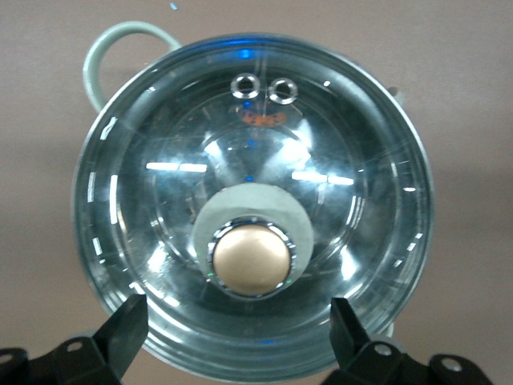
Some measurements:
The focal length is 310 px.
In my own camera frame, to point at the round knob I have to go up.
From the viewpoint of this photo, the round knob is 6.0 inches away.
